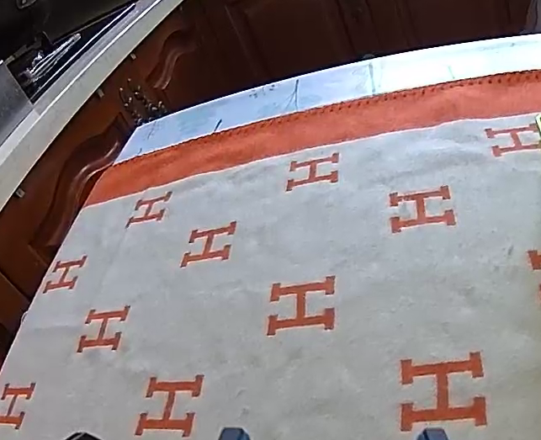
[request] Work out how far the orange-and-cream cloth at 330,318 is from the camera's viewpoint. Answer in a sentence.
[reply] The distance between the lens and the orange-and-cream cloth at 330,318 is 32.0 centimetres.
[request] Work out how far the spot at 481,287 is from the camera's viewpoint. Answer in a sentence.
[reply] The distance between the lens and the spot at 481,287 is 29.2 centimetres.
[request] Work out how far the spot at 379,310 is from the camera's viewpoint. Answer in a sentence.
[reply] The distance between the lens and the spot at 379,310 is 31.0 centimetres.
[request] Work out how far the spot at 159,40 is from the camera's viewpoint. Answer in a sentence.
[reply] The distance between the lens and the spot at 159,40 is 95.2 centimetres.
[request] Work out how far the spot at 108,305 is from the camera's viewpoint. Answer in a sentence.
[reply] The distance between the lens and the spot at 108,305 is 42.4 centimetres.
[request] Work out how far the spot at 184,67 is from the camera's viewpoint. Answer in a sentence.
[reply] The distance between the lens and the spot at 184,67 is 103.2 centimetres.
